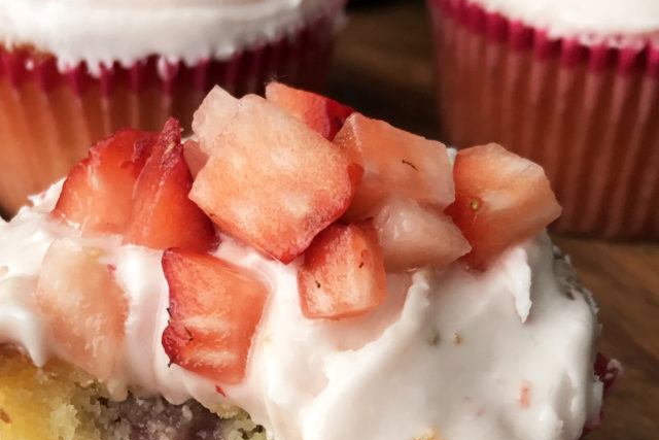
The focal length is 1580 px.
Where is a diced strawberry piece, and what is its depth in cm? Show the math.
Location: (272, 180)
Edge pixels: (217, 138), (332, 223)
Apparent span = √((332 - 217)² + (223 - 138)²) = 143 px
Actual span ≈ 1.4 cm
Distance = focal length × actual span / apparent span = 1580 × 1.4 / 143 = 15.5 cm
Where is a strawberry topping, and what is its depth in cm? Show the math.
Location: (277, 218)
Edge pixels: (45, 261), (543, 176)
Apparent span = √((543 - 45)² + (261 - 176)²) = 505 px
Actual span ≈ 5.2 cm
Distance = focal length × actual span / apparent span = 1580 × 5.2 / 505 = 16.3 cm
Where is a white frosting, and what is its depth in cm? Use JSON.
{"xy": [352, 380], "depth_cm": 15.5}
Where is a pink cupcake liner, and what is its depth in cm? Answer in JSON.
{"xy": [89, 104], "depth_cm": 23.4}
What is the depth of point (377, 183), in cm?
16.2
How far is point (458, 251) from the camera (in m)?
0.160
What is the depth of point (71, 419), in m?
0.173
